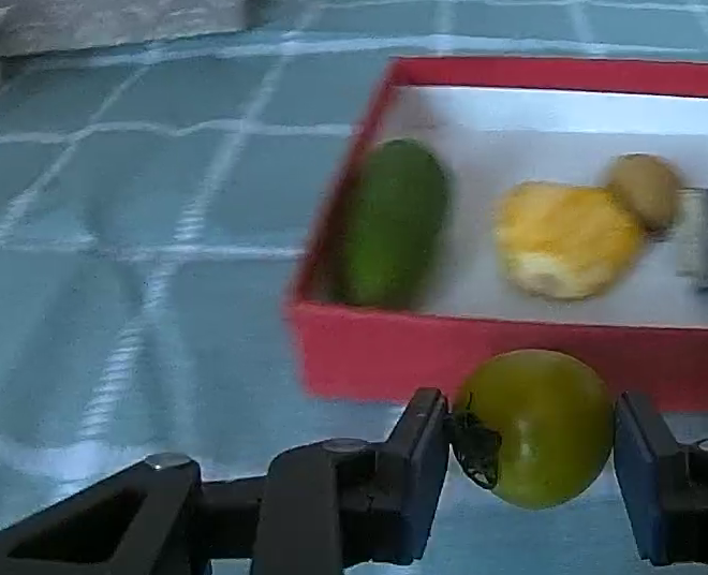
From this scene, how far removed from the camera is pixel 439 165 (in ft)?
0.882

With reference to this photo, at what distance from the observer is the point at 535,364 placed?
0.147 meters

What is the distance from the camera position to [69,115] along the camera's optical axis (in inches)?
16.26

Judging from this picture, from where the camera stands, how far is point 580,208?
0.246 m

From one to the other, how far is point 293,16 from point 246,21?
4.2cm

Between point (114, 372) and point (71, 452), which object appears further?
point (114, 372)

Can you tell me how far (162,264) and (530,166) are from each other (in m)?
0.152

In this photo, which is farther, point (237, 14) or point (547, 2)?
point (547, 2)

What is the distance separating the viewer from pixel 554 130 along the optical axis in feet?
1.145

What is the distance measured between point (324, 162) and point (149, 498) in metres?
0.266

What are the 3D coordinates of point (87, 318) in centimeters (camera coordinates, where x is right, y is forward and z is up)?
(-9.1, 26.3, -1.1)

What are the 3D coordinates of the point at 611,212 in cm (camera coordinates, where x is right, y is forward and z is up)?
(8.2, 24.7, 2.4)

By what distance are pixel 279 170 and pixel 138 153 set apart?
0.242 ft

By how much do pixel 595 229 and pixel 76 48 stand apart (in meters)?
0.365

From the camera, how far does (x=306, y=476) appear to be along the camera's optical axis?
0.312ft

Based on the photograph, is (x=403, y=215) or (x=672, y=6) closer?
(x=403, y=215)

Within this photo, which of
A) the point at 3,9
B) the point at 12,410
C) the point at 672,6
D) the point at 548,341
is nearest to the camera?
the point at 548,341

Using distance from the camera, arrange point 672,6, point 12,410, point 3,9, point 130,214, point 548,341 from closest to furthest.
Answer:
point 548,341 < point 12,410 < point 130,214 < point 3,9 < point 672,6

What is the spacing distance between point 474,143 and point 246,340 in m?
0.150

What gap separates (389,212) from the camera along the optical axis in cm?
24.6

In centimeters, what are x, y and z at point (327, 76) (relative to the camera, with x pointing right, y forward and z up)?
(-1.6, 42.4, 11.2)

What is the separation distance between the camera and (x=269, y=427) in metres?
0.219

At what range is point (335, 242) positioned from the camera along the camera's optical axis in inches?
9.69
